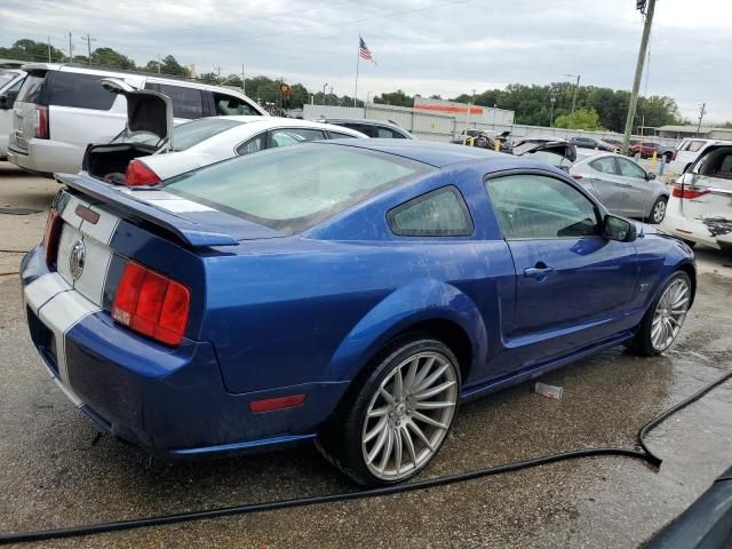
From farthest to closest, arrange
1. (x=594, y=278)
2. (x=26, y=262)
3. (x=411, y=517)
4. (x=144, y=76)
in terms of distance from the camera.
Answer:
(x=144, y=76)
(x=594, y=278)
(x=26, y=262)
(x=411, y=517)

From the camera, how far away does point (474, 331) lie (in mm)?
2818

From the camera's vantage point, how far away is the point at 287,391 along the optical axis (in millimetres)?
2221

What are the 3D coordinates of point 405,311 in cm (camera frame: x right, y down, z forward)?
(16, 15, 246)

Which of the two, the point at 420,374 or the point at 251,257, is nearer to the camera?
the point at 251,257

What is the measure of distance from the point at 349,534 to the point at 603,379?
2541 millimetres

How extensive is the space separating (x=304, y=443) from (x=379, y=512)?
1.47ft

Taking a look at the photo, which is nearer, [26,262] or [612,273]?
[26,262]

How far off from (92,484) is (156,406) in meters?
0.78

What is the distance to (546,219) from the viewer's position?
3477mm

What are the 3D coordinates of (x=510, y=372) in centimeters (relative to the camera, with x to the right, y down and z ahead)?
(78, 52, 325)

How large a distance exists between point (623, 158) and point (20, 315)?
10771 millimetres

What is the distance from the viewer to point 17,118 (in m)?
8.31

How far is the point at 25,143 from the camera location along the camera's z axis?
8008 mm

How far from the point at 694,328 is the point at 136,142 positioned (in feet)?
18.2

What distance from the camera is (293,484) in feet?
8.68

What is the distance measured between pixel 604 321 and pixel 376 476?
2.01 meters

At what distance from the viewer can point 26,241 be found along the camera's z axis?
6.41 meters

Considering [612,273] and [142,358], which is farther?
[612,273]

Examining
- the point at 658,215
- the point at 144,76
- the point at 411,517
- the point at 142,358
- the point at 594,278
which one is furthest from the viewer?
the point at 658,215

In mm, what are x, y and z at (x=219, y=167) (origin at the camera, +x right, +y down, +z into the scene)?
(-806, -587, 3322)

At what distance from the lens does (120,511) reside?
2.34 m

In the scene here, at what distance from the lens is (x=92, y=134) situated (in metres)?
8.07
